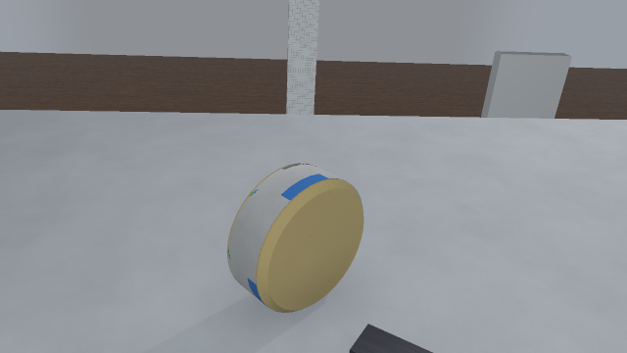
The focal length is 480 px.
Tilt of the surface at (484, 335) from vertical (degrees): 90
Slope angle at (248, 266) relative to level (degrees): 86
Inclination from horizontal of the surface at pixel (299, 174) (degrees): 1
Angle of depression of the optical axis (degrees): 27
